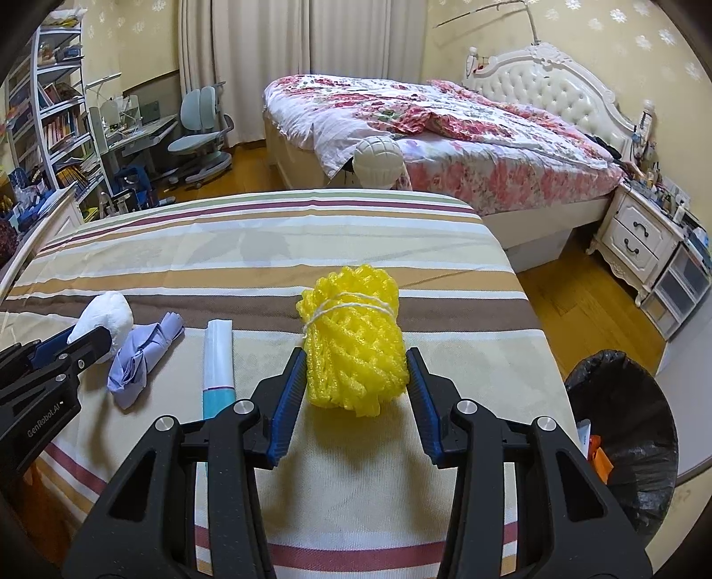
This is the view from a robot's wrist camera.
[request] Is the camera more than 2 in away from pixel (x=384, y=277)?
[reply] yes
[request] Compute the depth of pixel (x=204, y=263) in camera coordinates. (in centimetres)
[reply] about 20.9 cm
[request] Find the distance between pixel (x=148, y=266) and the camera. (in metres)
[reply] about 0.208 m
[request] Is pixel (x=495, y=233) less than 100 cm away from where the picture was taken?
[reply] yes
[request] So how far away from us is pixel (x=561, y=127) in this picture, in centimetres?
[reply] about 108.5 cm
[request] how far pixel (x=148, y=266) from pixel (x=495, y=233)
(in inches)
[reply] about 34.7 in
